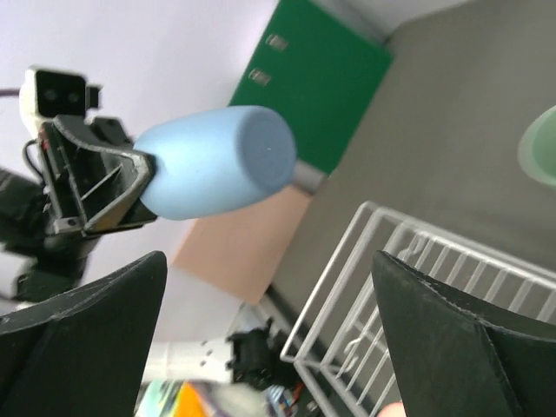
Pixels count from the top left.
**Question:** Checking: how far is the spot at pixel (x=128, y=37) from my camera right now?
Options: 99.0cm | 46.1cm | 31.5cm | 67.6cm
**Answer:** 67.6cm

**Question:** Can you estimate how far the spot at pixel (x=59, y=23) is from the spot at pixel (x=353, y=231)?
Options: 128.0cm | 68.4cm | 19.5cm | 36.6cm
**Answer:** 68.4cm

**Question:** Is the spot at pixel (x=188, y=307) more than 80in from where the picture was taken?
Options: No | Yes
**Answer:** No

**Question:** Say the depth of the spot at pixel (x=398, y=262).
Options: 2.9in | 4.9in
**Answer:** 4.9in

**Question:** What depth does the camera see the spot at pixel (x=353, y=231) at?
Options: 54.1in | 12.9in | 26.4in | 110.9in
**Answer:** 26.4in

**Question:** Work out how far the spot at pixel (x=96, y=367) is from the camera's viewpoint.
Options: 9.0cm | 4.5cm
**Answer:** 9.0cm

